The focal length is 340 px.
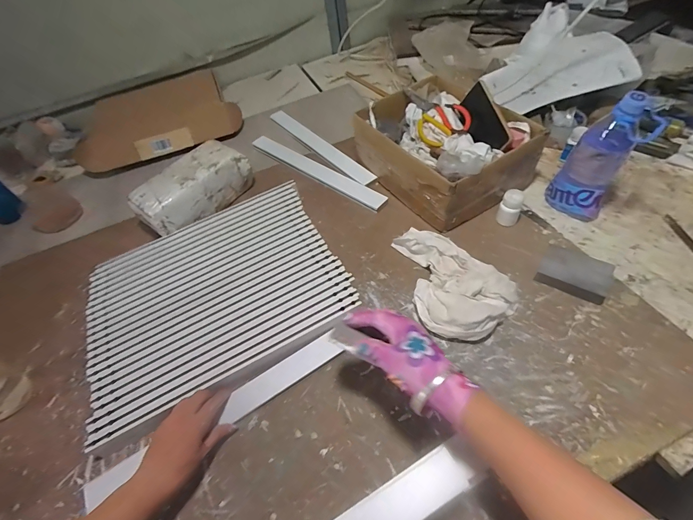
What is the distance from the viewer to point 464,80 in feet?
3.084

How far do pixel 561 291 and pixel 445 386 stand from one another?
0.364m

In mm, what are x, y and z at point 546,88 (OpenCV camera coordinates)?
(473, -405, 806)

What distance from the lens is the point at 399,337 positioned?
1.180 ft

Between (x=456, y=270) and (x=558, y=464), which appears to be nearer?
(x=558, y=464)

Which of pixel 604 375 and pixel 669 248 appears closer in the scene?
pixel 604 375

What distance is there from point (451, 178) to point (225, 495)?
0.575 m

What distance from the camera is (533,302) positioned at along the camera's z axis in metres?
0.556

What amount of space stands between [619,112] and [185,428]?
77.5 centimetres

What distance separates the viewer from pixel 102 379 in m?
0.541

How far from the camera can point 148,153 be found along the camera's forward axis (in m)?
1.045

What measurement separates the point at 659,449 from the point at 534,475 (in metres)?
0.273

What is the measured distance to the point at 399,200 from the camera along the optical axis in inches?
29.06

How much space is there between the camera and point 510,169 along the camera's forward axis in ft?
2.113

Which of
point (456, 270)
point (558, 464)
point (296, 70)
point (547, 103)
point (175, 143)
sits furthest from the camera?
point (296, 70)

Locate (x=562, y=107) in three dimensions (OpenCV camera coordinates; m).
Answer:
(0.531, -0.374, 0.837)

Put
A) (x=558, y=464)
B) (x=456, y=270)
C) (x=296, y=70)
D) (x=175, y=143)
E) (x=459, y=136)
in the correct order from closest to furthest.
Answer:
(x=558, y=464), (x=456, y=270), (x=459, y=136), (x=175, y=143), (x=296, y=70)

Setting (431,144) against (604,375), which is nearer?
(604,375)

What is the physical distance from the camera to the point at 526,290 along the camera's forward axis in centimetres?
57.0

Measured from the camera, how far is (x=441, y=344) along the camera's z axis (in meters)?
0.533

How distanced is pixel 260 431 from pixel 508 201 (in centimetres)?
57.2

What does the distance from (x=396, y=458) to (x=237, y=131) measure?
91.6 cm

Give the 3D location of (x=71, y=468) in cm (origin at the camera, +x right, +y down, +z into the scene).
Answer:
(-40.6, 30.8, 50.4)
